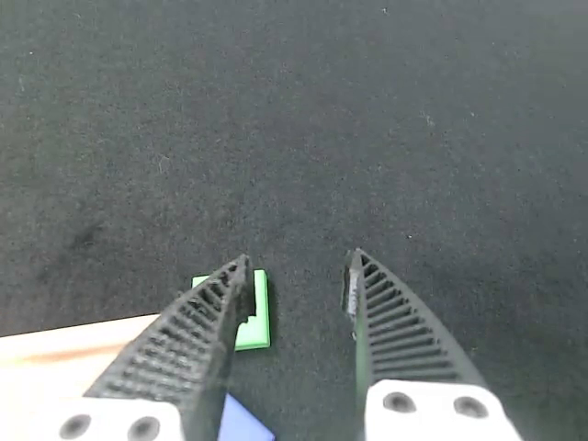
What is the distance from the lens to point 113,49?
0.986 feet

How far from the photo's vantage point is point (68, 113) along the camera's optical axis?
271 mm

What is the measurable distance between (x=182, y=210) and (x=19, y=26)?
8.84 inches

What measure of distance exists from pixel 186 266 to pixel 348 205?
0.303ft

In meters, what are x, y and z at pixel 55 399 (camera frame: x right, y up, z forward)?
(-0.102, -0.081, 0.183)

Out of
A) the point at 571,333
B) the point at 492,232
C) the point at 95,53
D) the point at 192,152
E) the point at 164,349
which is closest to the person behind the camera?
the point at 164,349

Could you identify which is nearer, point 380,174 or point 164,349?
point 164,349

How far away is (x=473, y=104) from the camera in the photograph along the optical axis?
10.24 inches

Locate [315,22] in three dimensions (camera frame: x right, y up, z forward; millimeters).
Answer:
(20, 140, 305)

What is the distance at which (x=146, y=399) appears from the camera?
0.081 m

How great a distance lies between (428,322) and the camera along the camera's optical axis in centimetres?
10.0

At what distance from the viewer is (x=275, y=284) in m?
0.207

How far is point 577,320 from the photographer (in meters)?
0.192

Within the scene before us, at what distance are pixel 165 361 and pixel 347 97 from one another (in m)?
0.217

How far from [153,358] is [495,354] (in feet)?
0.518

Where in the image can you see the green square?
(260, 304)

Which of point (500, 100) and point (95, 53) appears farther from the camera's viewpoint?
point (95, 53)

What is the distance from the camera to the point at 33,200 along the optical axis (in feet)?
0.784
